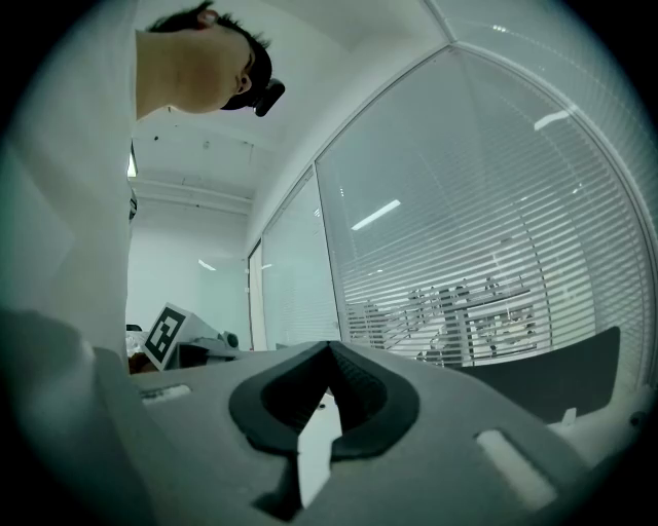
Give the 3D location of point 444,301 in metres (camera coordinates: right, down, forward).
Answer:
(0.361, 0.119, 0.414)

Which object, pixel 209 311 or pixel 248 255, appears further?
pixel 248 255

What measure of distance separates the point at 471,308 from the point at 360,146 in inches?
36.13

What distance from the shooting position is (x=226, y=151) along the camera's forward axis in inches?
69.34

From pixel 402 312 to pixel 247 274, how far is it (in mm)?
2686

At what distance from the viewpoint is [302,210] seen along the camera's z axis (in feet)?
3.85

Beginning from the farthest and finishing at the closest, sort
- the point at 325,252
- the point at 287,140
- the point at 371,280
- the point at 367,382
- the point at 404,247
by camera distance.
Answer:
the point at 287,140
the point at 325,252
the point at 371,280
the point at 404,247
the point at 367,382

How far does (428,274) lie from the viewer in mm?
465

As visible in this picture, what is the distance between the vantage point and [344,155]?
0.84 meters

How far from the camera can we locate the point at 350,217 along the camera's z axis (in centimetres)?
76.9

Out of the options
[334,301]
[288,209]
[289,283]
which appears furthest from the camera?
[288,209]

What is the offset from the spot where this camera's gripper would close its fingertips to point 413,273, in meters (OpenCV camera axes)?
(0.304, -0.017, 0.400)

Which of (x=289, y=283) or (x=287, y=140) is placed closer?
(x=289, y=283)

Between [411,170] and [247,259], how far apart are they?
2781 mm

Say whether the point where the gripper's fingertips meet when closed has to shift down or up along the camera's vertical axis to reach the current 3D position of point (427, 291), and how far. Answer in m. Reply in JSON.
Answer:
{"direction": "down", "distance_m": 0.039}

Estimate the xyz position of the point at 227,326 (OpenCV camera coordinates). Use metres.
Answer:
(-1.626, 1.003, 2.123)

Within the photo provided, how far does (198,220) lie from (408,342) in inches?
136.73

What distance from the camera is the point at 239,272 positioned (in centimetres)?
250.6

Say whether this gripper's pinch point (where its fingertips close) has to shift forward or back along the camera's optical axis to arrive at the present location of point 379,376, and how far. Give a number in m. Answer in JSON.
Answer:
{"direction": "back", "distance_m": 0.047}

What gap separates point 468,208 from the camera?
370 mm

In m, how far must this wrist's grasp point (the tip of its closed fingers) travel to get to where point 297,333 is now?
1.08

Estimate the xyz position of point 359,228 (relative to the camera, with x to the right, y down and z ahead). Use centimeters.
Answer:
(14.2, -16.6, 71.8)

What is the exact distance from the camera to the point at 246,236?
8.938 ft

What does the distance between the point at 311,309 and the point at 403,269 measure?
63.4 cm

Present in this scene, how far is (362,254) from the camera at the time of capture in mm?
693

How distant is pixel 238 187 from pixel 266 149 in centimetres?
92.9

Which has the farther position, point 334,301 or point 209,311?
point 209,311
